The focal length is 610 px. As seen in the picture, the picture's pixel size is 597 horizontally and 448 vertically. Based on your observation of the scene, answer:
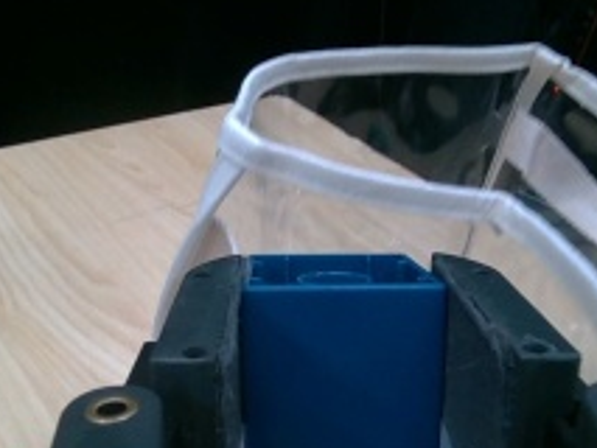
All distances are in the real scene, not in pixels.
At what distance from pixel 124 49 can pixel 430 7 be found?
0.76 m

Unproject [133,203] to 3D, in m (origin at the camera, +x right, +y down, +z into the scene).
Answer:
(-0.140, -0.017, 0.515)

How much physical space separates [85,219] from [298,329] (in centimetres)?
43.0

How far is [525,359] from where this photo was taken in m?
0.07

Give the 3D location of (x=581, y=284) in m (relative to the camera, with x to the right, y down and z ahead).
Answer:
(0.067, 0.015, 0.146)

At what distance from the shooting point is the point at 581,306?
0.14 m

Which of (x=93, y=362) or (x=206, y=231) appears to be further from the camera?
(x=93, y=362)

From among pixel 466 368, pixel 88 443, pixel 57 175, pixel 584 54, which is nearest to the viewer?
pixel 88 443

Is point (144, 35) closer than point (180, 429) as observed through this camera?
No

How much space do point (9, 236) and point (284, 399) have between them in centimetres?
42.0

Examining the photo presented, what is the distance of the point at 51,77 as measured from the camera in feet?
4.51

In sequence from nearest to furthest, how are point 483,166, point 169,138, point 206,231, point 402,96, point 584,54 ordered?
point 206,231
point 402,96
point 483,166
point 169,138
point 584,54

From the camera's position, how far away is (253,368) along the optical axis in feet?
0.30

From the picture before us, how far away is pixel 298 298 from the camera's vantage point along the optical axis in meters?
0.09

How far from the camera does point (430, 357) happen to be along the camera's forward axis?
0.09 m

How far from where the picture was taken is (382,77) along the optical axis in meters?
0.29

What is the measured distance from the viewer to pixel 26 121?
1380 millimetres

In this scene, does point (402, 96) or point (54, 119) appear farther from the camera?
point (54, 119)

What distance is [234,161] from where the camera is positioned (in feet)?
0.63

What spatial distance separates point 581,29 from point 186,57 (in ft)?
4.08

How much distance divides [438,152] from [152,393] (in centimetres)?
29.0

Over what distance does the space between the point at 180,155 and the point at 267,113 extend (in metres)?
0.34

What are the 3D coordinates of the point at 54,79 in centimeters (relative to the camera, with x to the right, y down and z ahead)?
(-54.9, -32.4, 138.0)
